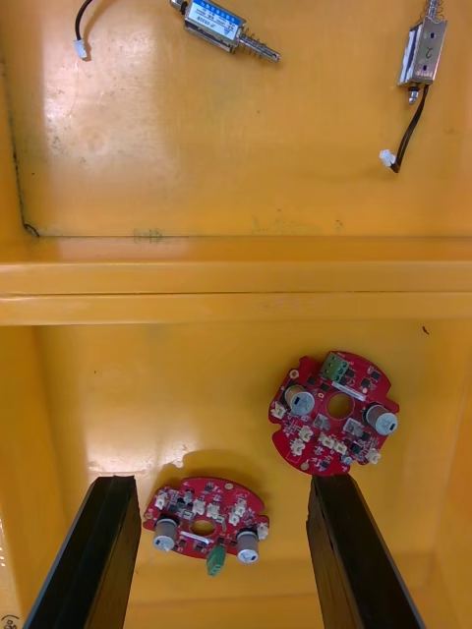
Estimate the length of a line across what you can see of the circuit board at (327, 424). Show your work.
Real size ≈ 9.2 cm
Opposite edges: (308, 473), (354, 355)
Size in the image = √((354 - 308)² + (473 - 355)²) = 127 px
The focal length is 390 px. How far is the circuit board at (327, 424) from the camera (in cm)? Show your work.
Distance = focal length × real size / size in the image = 390 × 9.2 / 127 = 28.3 cm
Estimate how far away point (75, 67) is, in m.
0.210
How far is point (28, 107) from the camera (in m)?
0.215
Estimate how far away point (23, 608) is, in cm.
24.8
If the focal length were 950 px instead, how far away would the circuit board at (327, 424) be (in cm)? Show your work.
Distance = focal length × real size / size in the image = 950 × 9.2 / 127 = 68.8 cm
